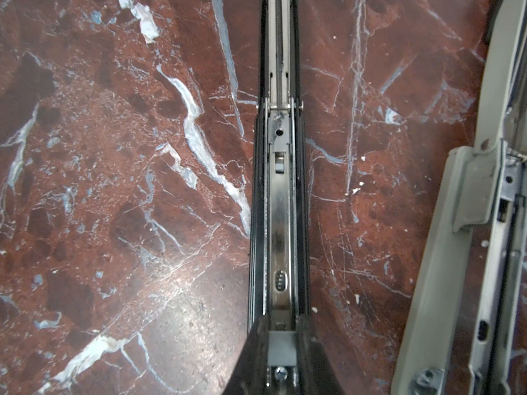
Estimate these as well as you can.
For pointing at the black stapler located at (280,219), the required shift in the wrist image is up.
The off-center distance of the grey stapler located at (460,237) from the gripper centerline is 10.3cm right.
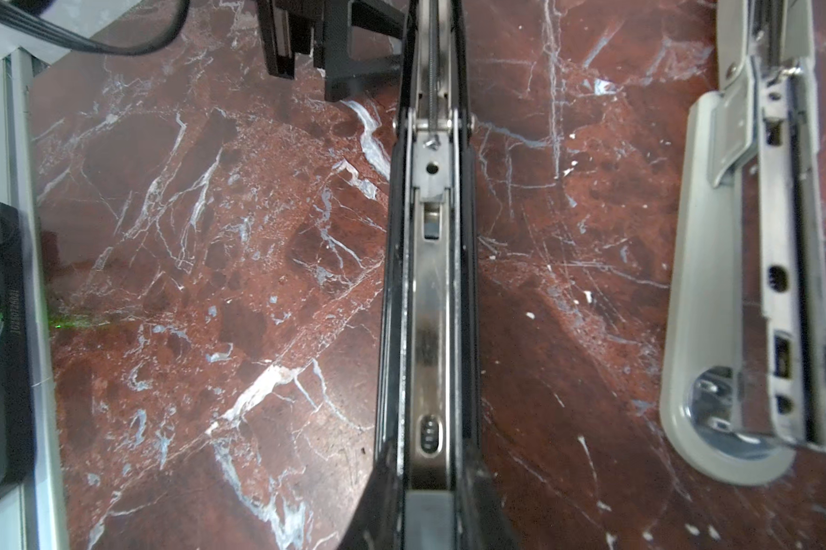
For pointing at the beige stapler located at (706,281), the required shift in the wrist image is up.
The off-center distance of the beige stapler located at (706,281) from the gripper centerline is 11.1cm right.
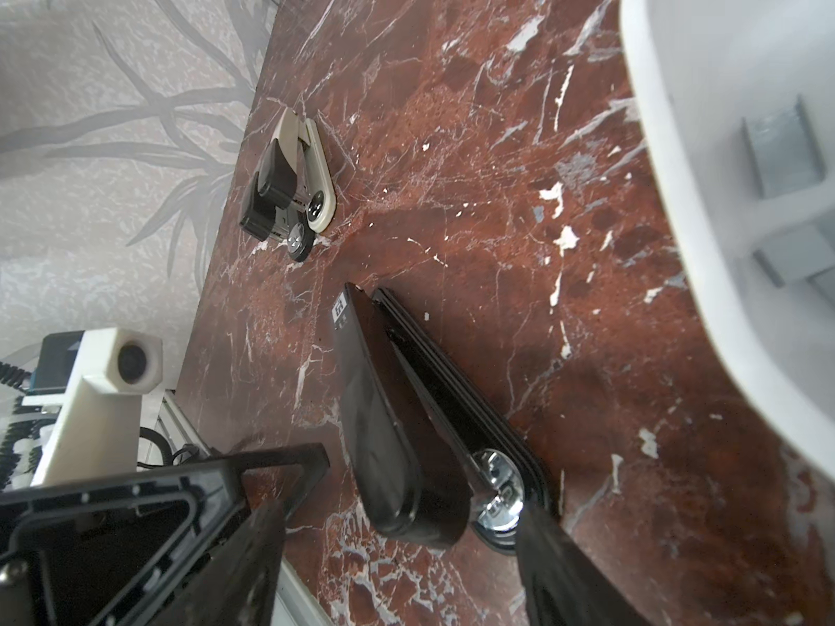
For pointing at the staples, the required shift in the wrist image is up.
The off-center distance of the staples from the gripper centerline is 12.1cm right.
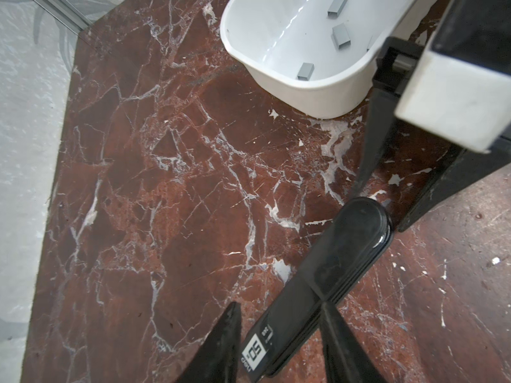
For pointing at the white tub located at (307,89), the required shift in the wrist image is up.
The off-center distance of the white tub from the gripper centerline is 2.2cm right.
